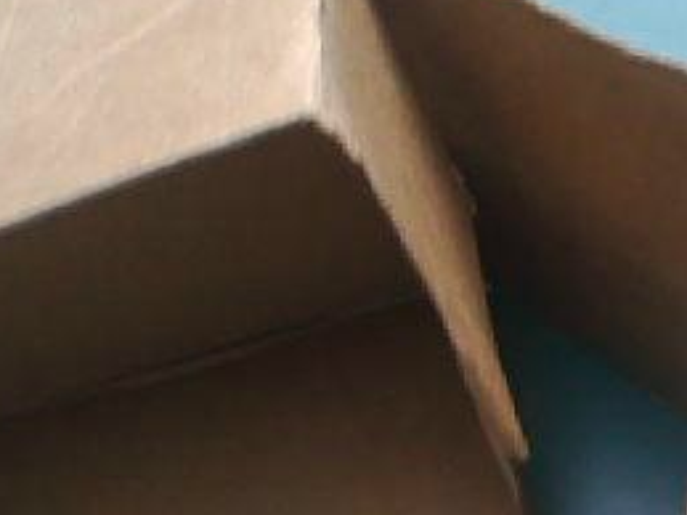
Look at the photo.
The distance from the camera to the point at <359, 404> comes out to 40.8 centimetres.
The distance from the camera to the point at <553, 487> comes out to 38.2 centimetres.
From the lens, the point at <35, 479> is about 42.4 centimetres away.
Measured point to point, the point at <359, 404> and the point at <521, 372> are 5.1 centimetres apart.
Seen from the camera, the point at <521, 372> lies at a depth of 40.3 centimetres.
The point at <287, 378> sits 41.9 centimetres from the camera.
